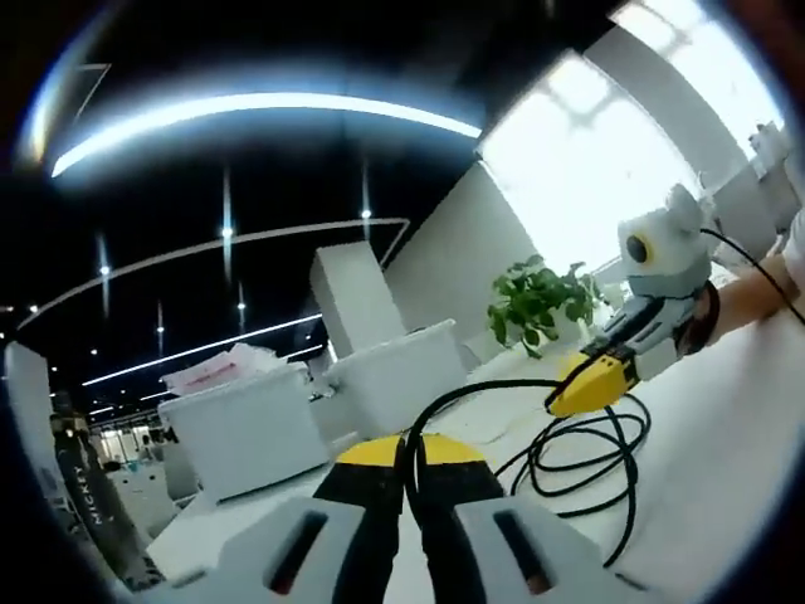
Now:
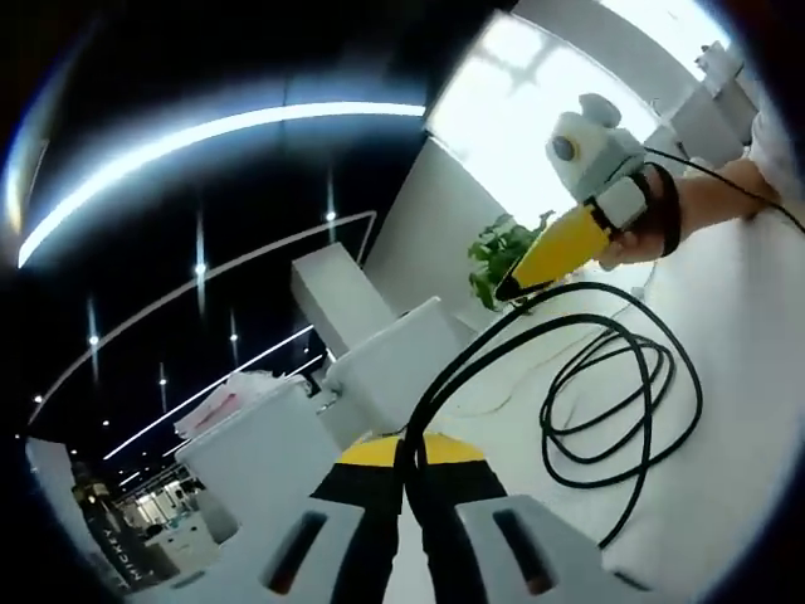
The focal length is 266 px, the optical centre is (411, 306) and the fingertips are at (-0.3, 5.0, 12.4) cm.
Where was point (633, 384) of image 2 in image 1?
[607, 447]
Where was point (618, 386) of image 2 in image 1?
[592, 446]
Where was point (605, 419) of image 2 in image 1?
[576, 468]
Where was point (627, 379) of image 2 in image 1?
[601, 442]
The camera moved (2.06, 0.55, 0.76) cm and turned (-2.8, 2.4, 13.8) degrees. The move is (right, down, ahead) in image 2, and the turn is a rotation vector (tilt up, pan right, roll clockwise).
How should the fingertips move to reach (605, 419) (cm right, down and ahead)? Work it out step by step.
In image 1: (576, 468)
Lens distortion: too large to triangulate
Depth by eye ~ 16.7 cm
Right of the camera ~ 16.6 cm
Down from the camera ~ 9.6 cm
From the fingertips = (right, down, depth) - fingertips = (16.6, 9.6, 16.7) - (-0.3, 5.0, 12.4) = (16.9, 4.6, 4.3) cm
Is that point where the fingertips would close? no
